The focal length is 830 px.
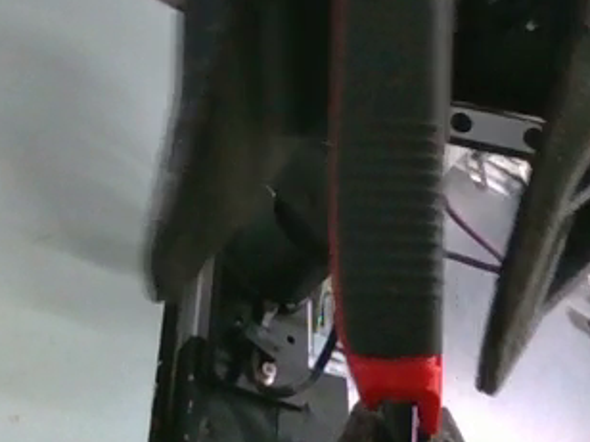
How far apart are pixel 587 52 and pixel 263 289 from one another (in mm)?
418

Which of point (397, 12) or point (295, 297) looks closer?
point (397, 12)

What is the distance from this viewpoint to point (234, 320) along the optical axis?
0.539m

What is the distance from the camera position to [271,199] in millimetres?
532

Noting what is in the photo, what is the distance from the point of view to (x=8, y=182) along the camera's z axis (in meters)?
0.525

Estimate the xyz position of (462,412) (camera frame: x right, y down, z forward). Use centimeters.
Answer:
(13.3, 15.2, 63.1)

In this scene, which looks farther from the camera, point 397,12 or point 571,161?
point 571,161

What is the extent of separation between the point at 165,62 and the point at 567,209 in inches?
22.19

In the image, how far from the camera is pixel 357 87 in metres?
0.123

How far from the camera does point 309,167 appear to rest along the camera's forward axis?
0.480 metres

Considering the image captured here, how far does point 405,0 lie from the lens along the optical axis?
12.2 cm

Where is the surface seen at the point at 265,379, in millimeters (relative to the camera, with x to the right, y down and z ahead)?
(-18, 101, 522)

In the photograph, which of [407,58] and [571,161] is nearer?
[407,58]

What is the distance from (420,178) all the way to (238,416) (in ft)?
1.337

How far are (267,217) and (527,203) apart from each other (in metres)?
0.390

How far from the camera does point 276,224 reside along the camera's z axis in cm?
52.9

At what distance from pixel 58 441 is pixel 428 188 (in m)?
0.368

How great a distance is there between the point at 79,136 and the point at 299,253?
0.557 feet

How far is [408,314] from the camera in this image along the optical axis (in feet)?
0.394

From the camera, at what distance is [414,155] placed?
0.121 metres

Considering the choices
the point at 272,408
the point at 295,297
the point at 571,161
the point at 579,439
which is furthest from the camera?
the point at 579,439

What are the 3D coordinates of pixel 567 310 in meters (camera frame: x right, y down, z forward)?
(0.283, 0.092, 0.820)

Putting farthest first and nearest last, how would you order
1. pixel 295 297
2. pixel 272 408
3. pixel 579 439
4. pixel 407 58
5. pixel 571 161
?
pixel 579 439 > pixel 295 297 > pixel 272 408 > pixel 571 161 > pixel 407 58
